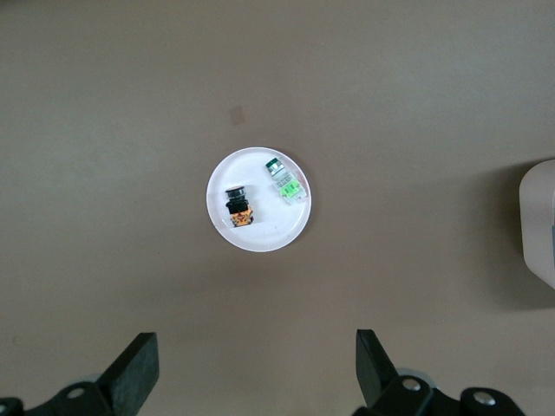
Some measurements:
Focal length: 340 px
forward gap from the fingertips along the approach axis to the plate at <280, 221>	434 mm
